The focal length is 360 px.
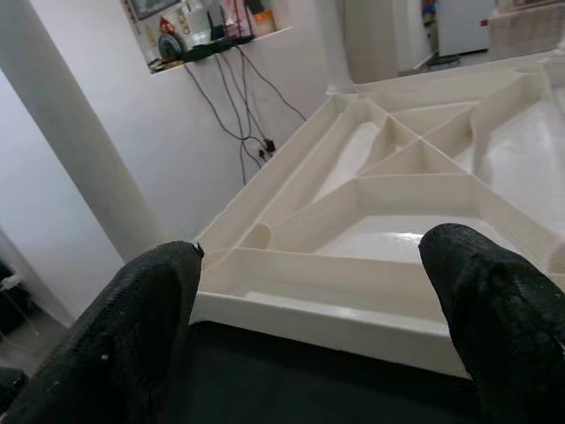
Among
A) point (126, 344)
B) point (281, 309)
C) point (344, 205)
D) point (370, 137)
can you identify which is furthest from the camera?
point (370, 137)

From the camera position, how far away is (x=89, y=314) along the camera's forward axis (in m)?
0.065

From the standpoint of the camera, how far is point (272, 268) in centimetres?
26.9

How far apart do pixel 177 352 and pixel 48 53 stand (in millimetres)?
216

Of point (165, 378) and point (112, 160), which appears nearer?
point (165, 378)

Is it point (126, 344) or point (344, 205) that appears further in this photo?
point (344, 205)

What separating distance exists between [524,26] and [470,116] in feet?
3.149

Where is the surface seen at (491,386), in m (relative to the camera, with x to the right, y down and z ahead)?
(0.040, 0.034, 0.069)

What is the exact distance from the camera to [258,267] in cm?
27.7

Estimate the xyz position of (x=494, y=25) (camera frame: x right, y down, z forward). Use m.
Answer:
(0.645, -0.558, 1.087)

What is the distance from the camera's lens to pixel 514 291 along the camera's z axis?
6.6cm

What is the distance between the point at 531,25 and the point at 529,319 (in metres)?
1.314

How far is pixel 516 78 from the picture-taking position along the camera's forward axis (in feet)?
1.393

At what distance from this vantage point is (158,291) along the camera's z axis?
0.246 ft

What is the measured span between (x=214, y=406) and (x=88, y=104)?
0.666 ft

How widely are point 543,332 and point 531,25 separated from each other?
1315 mm

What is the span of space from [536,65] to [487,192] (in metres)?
0.296

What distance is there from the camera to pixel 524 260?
0.074 metres

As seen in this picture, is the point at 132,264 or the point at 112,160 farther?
the point at 112,160

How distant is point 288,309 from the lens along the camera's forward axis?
21.3cm

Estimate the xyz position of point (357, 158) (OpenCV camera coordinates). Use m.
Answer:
(0.086, -0.058, 0.413)

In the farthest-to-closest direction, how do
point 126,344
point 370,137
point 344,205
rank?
point 370,137 → point 344,205 → point 126,344

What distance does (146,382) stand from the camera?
69 mm
